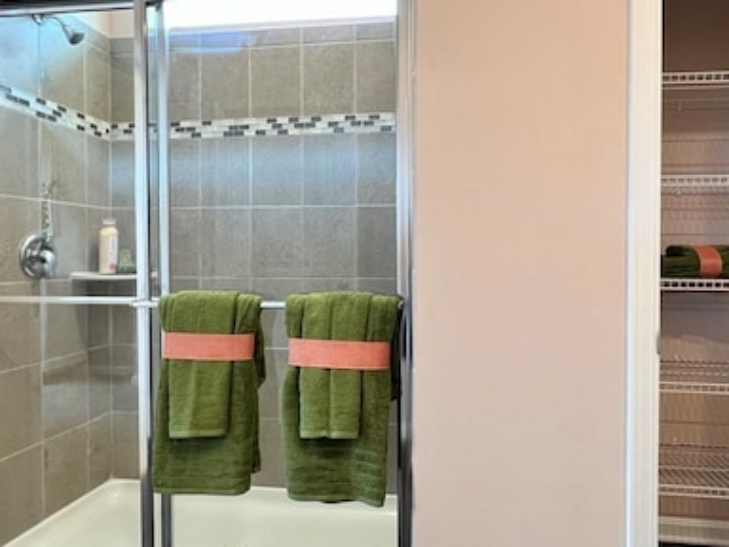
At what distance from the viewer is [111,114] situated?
2.44 metres

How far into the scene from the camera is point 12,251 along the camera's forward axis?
2153mm

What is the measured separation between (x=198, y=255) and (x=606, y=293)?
1624 millimetres

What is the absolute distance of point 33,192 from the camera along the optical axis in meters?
2.25

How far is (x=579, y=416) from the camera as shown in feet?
3.97

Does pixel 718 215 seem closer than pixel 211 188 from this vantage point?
Yes

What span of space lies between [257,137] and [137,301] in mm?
1014

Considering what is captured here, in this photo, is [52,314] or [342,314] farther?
[52,314]

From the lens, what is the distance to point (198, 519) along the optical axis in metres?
2.17

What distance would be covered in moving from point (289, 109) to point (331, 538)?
1780 mm

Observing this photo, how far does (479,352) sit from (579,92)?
0.63 m

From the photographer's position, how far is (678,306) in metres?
2.08

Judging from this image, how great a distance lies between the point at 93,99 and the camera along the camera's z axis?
2.42 metres

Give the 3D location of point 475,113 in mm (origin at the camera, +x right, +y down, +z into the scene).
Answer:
(259, -369, 1229)

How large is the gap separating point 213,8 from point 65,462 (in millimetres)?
1911

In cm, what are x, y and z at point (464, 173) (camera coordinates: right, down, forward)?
(23, -23, 124)

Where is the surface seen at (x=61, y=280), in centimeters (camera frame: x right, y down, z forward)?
(-123, 3, 232)

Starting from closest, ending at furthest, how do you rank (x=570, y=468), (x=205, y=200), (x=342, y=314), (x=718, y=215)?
(x=570, y=468)
(x=342, y=314)
(x=718, y=215)
(x=205, y=200)

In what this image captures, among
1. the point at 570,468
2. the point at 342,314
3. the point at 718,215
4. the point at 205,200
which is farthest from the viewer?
the point at 205,200

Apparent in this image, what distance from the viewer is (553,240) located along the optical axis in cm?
120

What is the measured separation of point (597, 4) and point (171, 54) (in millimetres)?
1452

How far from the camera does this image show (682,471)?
1.95m
